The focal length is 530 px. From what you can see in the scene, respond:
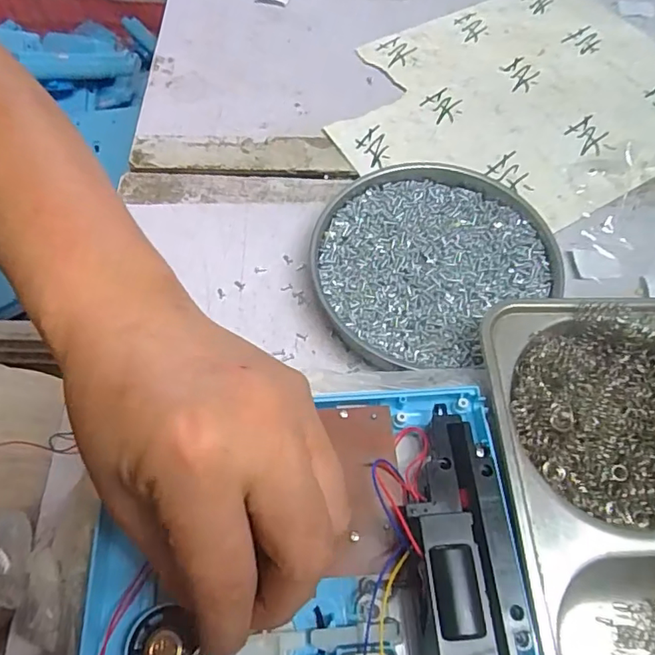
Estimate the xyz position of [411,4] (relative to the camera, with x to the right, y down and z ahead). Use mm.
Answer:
(70, -270, 443)

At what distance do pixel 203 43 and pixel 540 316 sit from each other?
326 millimetres

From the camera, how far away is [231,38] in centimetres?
41.3

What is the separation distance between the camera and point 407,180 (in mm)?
331

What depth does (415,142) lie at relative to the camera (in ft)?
1.190

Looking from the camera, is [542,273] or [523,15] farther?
[523,15]

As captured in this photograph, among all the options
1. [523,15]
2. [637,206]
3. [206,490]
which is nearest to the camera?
[206,490]

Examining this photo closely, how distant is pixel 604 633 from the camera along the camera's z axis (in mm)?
224

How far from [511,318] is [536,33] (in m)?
0.296

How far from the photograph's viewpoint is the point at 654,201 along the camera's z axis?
348 mm

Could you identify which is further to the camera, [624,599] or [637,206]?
[637,206]

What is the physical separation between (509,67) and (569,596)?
1.178 ft

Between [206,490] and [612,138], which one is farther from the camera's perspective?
[612,138]

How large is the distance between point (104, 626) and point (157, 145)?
0.284 m

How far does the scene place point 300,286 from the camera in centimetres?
31.2

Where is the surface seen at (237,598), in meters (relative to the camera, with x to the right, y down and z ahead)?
(-0.026, 0.079, 0.155)

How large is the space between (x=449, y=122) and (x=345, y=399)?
0.777ft

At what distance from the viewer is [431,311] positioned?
295 millimetres

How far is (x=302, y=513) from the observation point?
159 millimetres

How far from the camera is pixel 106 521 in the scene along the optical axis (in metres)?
0.209

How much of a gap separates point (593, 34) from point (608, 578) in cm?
40.7

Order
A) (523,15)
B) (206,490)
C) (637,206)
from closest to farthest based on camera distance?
(206,490) → (637,206) → (523,15)

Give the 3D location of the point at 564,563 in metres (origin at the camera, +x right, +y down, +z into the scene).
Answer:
(0.094, 0.093, 0.209)
